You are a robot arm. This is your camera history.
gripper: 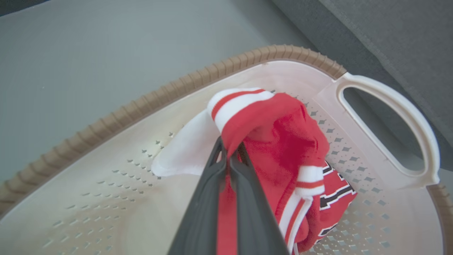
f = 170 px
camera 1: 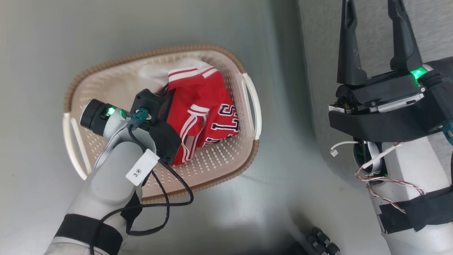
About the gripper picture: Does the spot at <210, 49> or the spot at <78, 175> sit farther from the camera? the spot at <210, 49>
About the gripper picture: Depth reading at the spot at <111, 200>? 17.0cm
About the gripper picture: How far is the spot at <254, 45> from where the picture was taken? 34.2cm
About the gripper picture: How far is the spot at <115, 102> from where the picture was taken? 24.9cm
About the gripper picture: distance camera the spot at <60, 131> 22.0cm
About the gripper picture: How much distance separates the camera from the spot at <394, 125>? 25.4cm
